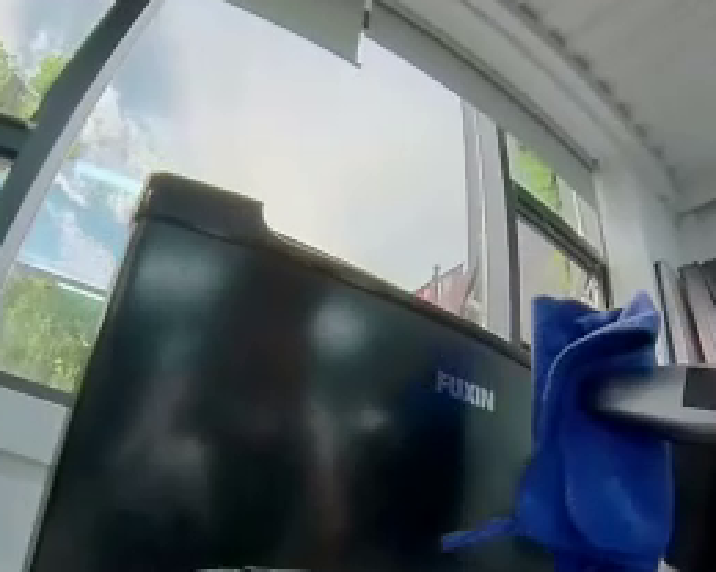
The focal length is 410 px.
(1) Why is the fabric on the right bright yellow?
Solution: It's actually blue, not yellow.
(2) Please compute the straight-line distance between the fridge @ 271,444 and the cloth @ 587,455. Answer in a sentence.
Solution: The distance from the fridge @ 271,444 to the cloth @ 587,455 is 16.4 cm.
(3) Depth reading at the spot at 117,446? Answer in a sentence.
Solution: The spot at 117,446 lies at roughly 14.1 cm from the camera.
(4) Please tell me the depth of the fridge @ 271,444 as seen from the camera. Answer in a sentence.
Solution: The fridge @ 271,444 lies at roughly 17.8 cm from the camera.
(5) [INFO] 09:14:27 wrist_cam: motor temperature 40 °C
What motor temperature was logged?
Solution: 40 °C
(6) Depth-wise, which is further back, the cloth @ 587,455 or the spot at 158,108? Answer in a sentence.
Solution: Measured from the camera, the farther of the cloth @ 587,455 and the spot at 158,108 is the spot at 158,108.
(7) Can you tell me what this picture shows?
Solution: A tilted view looks up past a glossy dark appliance and a piece of blue fabric toward large windows with trees and a cloudy sky outside.
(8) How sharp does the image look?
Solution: Rather soft and blurry
